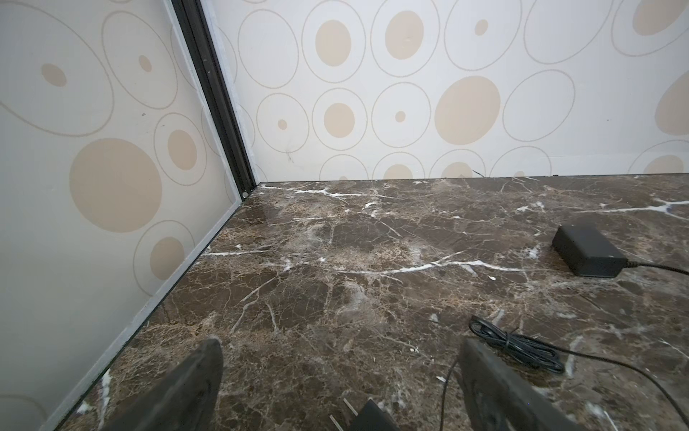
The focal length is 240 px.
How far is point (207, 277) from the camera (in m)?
0.295
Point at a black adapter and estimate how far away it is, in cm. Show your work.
Location: (587, 252)
Opposite edges: (570, 269), (603, 235)
Apparent size = sqrt((603 - 570)^2 + (269 - 235)^2) = 47 px
Actual size ≈ 4.8 cm
Distance = focal length * actual size / apparent size = 240 * 4.8 / 47 = 24.5 cm
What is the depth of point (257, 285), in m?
0.278
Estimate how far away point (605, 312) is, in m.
0.215
